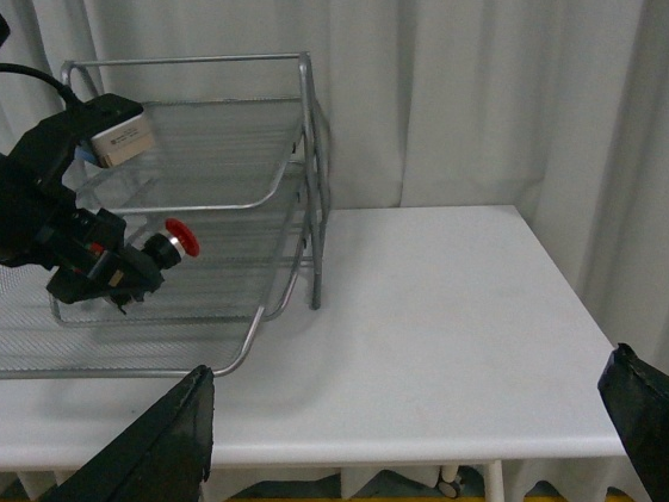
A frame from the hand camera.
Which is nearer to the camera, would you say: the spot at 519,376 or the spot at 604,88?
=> spot at 519,376
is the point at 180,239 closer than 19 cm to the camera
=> No.
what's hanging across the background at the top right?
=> a white curtain
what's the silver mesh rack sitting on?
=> The mesh rack is sitting on the white table.
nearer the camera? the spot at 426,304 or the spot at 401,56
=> spot at 426,304
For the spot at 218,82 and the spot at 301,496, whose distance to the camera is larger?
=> spot at 301,496
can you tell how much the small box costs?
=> No, the photo doesn't show any price for the box, so I can't tell.
